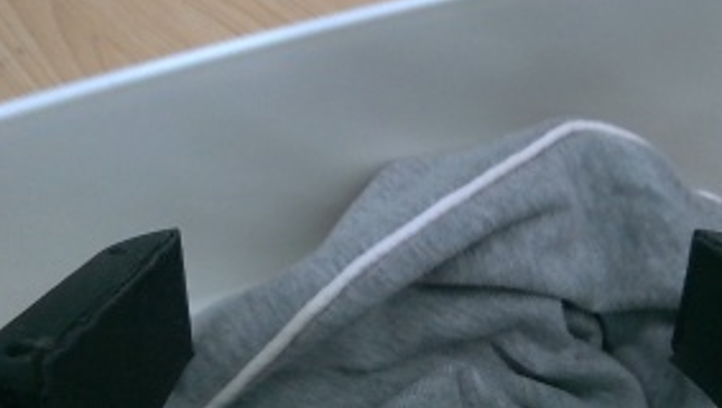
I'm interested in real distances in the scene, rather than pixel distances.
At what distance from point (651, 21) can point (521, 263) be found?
0.215ft

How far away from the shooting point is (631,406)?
0.429ft

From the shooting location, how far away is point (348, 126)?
12.7 centimetres

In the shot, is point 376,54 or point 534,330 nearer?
point 376,54

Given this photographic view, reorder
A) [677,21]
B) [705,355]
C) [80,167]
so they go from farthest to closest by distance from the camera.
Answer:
[677,21] > [80,167] > [705,355]

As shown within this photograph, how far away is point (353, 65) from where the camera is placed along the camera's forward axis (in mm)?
113

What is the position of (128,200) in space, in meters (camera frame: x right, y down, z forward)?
(-0.050, -0.001, 0.122)

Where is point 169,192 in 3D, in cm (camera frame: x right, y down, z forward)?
(-4.2, -0.2, 12.5)

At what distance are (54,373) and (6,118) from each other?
0.188ft

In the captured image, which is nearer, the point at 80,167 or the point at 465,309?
the point at 80,167

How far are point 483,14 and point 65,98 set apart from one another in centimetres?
8.0

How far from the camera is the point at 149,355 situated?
0.261 feet

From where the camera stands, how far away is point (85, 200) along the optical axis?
0.117m

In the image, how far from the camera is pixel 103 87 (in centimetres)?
9.8

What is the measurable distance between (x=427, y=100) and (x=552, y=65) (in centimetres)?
3.2

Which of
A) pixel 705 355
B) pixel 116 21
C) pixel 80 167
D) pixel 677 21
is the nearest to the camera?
pixel 705 355

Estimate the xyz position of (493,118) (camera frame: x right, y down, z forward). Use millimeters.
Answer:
(32, -21, 133)

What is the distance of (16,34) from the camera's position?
24.5 centimetres

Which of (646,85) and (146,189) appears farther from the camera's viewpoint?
(646,85)

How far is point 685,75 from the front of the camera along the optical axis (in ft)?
0.482

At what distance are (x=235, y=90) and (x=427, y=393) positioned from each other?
8.4cm

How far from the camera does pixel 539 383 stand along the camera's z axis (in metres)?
0.136

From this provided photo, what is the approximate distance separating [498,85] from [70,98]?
0.086m
